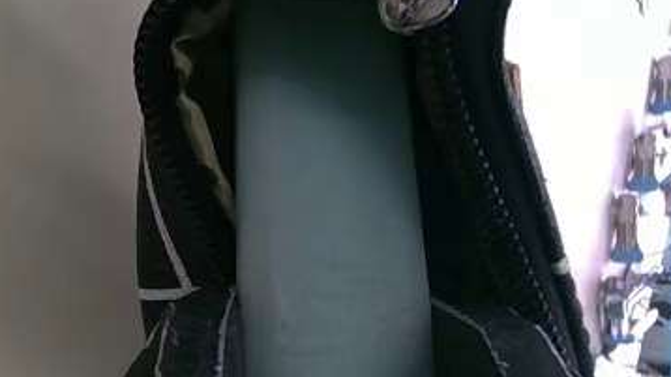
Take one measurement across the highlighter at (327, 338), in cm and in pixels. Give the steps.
True span ≈ 2.1 cm
Edges: (245, 340), (430, 337)
Span in the image = √((430 − 245)² + (340 − 337)²) = 185 px
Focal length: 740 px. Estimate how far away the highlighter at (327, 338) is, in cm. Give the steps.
Depth = focal length × true span / span in the image = 740 × 2.1 / 185 = 8.4 cm
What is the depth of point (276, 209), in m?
0.09
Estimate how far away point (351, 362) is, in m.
0.08
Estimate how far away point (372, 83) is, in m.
0.09
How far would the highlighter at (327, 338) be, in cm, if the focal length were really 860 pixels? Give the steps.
Depth = focal length × true span / span in the image = 860 × 2.1 / 185 = 9.8 cm
